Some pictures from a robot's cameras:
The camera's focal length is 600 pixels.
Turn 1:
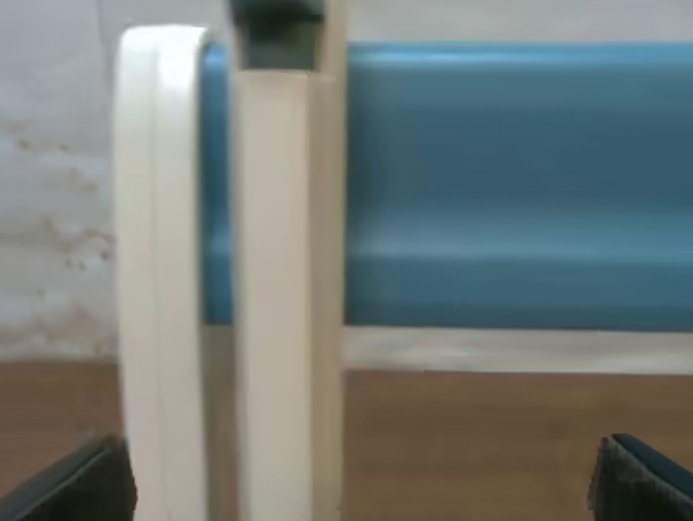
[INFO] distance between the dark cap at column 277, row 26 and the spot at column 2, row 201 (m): 0.42
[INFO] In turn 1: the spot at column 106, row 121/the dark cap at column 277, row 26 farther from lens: spot at column 106, row 121
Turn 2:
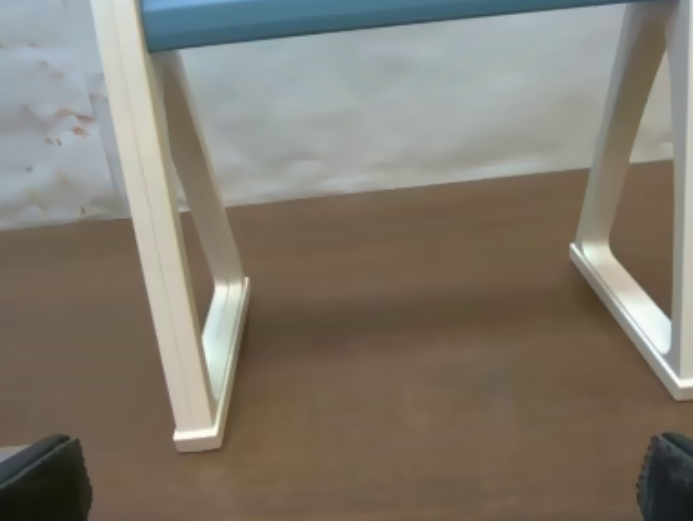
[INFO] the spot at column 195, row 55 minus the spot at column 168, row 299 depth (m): 0.25
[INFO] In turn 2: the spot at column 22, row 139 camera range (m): 0.59
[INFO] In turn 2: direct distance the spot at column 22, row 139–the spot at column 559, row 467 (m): 0.56
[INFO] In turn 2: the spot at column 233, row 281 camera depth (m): 0.46
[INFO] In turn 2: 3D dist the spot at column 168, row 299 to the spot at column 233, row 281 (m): 0.14
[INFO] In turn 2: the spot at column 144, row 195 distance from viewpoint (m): 0.30
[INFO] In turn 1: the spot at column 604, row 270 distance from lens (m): 0.14
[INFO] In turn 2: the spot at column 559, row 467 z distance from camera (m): 0.30
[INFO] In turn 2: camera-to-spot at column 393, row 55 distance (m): 0.57
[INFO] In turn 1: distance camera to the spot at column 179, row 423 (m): 0.16
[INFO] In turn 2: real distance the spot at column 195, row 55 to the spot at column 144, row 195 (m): 0.31
